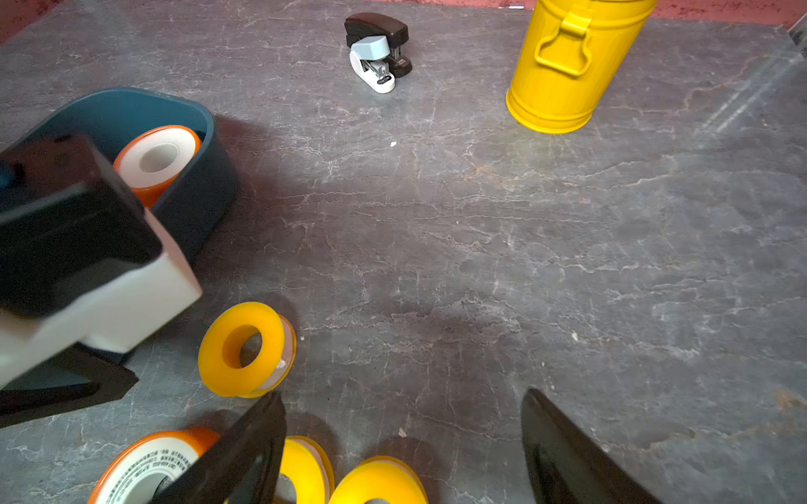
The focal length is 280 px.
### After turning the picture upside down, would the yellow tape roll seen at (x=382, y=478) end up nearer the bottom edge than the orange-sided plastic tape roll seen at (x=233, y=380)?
No.

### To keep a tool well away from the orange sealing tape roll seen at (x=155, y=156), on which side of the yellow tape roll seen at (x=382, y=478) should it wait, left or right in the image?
Right.

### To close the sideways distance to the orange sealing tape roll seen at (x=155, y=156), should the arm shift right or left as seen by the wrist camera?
Left.

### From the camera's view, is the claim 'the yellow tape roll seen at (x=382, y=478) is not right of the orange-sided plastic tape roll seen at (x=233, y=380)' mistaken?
Yes.

